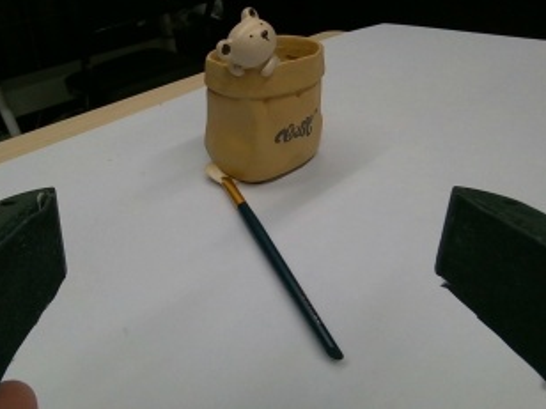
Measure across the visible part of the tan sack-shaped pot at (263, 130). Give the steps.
Real span ≈ 7.4 cm
Opposite edges: (208, 108), (319, 108)
Span in pixels = 319 − 208 = 111 px
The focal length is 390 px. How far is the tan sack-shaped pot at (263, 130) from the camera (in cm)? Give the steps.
Distance = focal length × real span / span in pixels = 390 × 7.4 / 111 = 26.0 cm
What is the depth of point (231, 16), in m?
1.587
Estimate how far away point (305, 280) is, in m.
0.190
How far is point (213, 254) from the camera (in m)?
0.211
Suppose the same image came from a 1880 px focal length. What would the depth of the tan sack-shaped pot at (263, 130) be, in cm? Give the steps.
Distance = focal length × real span / span in pixels = 1880 × 7.4 / 111 = 125.3 cm
